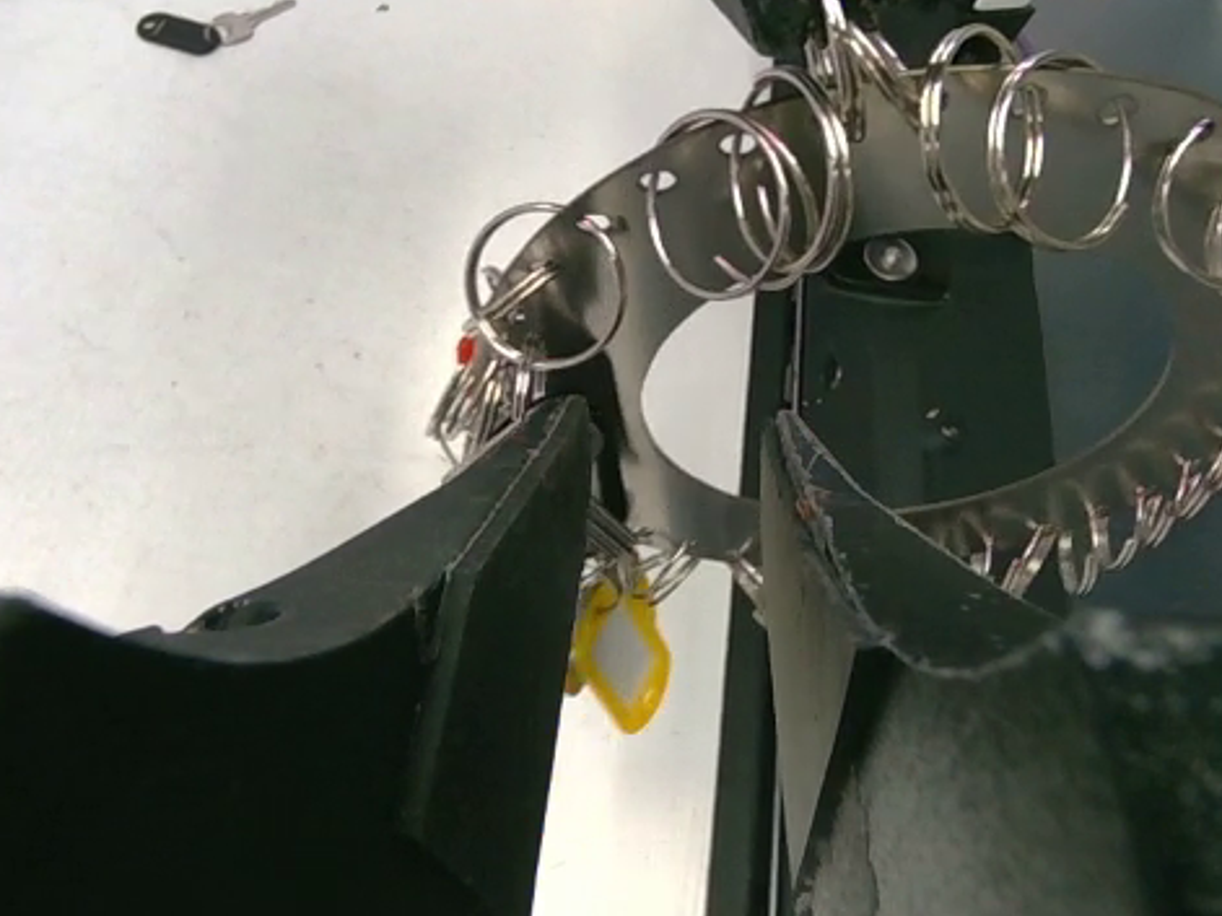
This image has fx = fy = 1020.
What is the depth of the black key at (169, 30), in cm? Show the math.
Actual size ≈ 4.8 cm
Edge pixels: (139, 23), (219, 44)
Apparent size = √((219 − 139)² + (44 − 23)²) = 83 px
Distance = focal length × actual size ÷ apparent size = 1020 × 4.8 ÷ 83 = 59.0 cm
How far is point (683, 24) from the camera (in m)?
0.65
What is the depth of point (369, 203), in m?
0.54
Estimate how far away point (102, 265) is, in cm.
49.6
